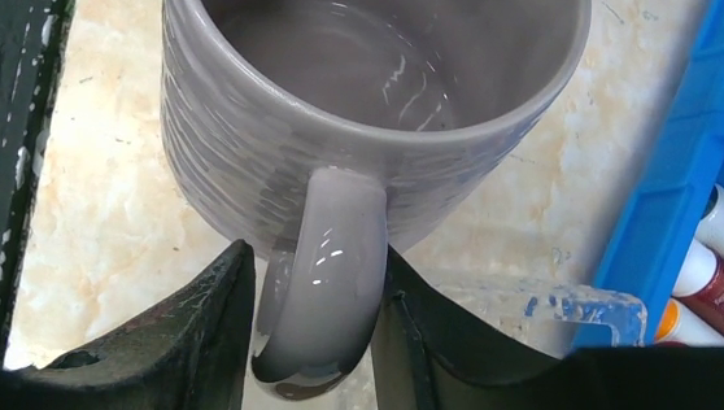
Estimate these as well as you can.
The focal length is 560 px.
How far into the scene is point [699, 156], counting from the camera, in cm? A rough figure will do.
Close to 27 cm.
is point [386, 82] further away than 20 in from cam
Nope.
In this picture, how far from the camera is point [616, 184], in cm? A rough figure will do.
Its depth is about 33 cm.
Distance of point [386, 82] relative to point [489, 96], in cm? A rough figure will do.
approx 3 cm
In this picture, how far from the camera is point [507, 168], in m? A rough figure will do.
It's 0.31 m away.
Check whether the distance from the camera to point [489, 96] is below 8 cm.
Nope.
